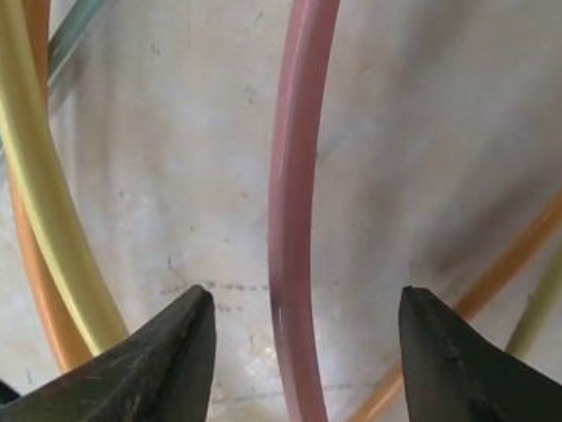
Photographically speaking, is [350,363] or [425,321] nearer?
[425,321]

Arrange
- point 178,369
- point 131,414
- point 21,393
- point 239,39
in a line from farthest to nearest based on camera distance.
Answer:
point 21,393, point 239,39, point 178,369, point 131,414

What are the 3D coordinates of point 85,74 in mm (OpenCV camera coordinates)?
(-44, -31, 156)

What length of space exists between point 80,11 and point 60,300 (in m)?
0.075

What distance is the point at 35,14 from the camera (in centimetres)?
13.3

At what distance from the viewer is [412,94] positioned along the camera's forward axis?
0.133 meters

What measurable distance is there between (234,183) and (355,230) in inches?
1.18

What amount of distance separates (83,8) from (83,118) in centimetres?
3.0

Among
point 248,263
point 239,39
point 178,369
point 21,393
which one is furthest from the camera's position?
point 21,393

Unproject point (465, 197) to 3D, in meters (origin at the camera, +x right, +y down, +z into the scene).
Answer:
(0.039, -0.003, 0.140)

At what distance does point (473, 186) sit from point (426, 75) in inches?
1.02

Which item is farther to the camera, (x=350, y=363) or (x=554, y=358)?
(x=350, y=363)

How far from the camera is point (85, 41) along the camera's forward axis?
15.1cm

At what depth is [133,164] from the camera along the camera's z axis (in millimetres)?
165

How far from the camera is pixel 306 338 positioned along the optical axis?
5.70 inches

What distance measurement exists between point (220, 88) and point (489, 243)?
0.067 metres

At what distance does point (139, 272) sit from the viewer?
7.23 inches

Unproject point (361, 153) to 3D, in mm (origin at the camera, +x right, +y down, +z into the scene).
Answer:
(17, -12, 144)

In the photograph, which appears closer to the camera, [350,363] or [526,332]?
[526,332]

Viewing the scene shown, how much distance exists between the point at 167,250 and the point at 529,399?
112mm

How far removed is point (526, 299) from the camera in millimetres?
146

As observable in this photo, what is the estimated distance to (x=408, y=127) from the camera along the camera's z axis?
13.7cm

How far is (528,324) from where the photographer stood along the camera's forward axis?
14.4 cm
